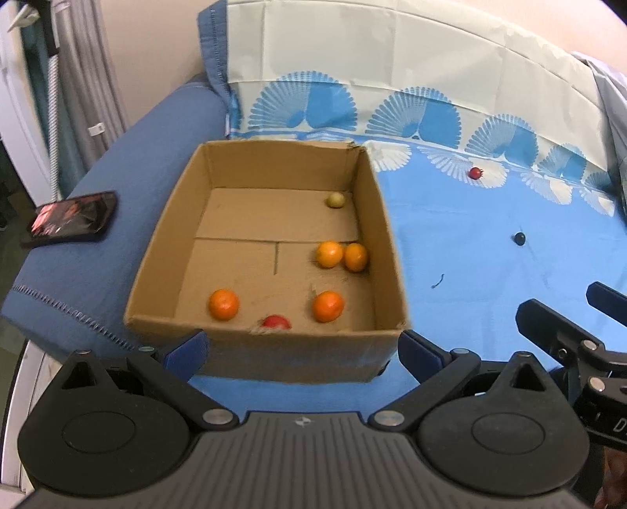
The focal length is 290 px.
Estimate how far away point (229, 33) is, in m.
0.528
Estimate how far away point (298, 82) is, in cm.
60.6
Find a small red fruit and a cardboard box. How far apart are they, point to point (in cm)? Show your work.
Small red fruit: pixel (279, 318), depth ≈ 34.2 cm
Cardboard box: pixel (245, 221), depth ≈ 47.6 cm
Gap in the image plane ≈ 15.2 cm
Depth gap = 47.6 − 34.2 = 13.4 cm
Total distance = √(gap in the image plane² + depth gap²) = √(15.2² + 13.4²) = 20.3 cm
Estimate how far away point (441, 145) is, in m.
0.695
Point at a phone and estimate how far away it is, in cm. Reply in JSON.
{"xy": [81, 218], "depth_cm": 27.7}
